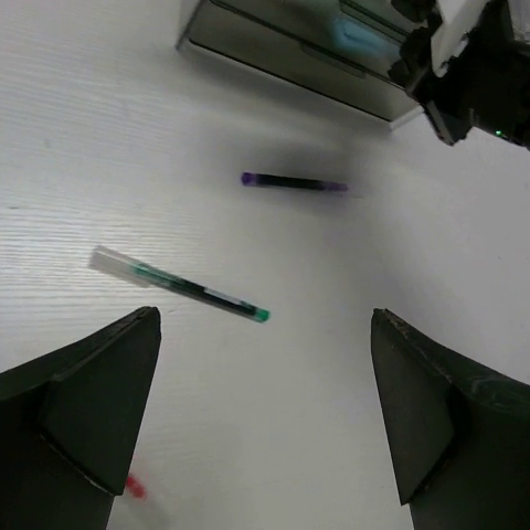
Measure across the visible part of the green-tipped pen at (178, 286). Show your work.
Real size: about 14.3 cm
Opposite edges: (91, 255), (268, 319)
Size in pixels = sqrt((268 - 91)^2 + (319 - 255)^2) = 188 px
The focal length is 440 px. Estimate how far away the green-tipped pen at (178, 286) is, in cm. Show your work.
Depth = focal length * real size / size in pixels = 440 * 14.3 / 188 = 33.5 cm
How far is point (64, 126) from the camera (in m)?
0.306
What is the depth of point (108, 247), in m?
0.306
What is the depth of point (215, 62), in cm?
38.3
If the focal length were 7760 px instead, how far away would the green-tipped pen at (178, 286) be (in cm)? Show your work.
Depth = focal length * real size / size in pixels = 7760 * 14.3 / 188 = 590.3 cm
